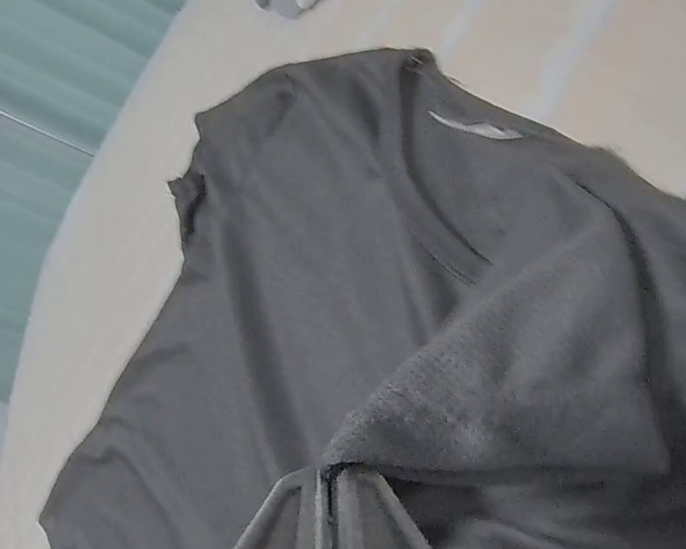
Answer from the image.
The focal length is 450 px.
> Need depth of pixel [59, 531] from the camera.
Approximately 407 mm.
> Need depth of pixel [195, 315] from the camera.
Approximately 328 mm.
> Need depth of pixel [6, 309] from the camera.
Approximately 1827 mm.
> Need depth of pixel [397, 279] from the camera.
Approximately 194 mm.
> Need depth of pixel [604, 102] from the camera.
Approximately 149 mm.
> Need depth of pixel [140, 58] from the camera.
Approximately 1399 mm.
